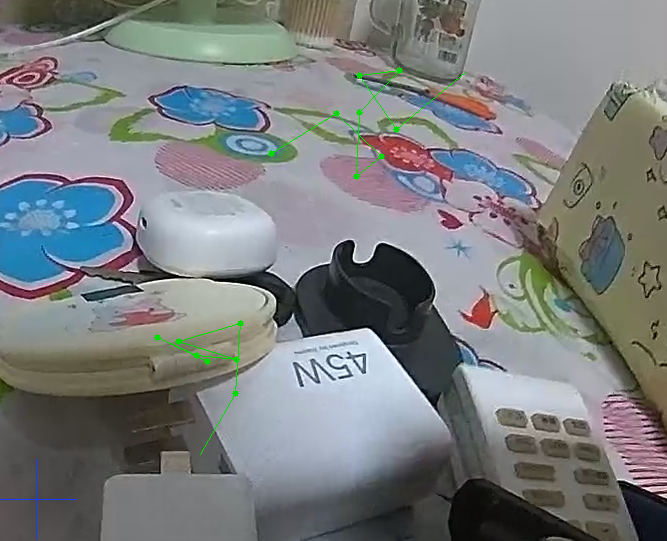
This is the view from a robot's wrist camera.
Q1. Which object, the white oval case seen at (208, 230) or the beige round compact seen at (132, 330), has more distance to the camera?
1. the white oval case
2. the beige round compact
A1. 1. the white oval case

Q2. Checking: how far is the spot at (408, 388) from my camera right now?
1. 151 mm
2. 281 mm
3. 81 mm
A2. 1. 151 mm

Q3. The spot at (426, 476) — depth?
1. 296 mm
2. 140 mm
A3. 2. 140 mm

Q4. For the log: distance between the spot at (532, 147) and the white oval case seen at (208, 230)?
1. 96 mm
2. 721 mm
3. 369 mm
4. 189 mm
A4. 3. 369 mm

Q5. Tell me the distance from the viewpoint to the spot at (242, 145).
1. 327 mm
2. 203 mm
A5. 1. 327 mm

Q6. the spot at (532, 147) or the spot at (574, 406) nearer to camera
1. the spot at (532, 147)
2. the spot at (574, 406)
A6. 2. the spot at (574, 406)

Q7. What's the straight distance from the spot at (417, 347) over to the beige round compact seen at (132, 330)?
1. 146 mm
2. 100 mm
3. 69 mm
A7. 2. 100 mm

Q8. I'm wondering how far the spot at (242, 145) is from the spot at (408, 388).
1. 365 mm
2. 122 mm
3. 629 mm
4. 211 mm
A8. 4. 211 mm

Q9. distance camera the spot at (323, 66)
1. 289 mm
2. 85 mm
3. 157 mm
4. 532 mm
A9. 4. 532 mm

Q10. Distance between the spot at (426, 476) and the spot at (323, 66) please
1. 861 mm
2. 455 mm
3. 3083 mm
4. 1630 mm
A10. 2. 455 mm

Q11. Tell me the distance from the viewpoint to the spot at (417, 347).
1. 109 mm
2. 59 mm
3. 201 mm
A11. 3. 201 mm

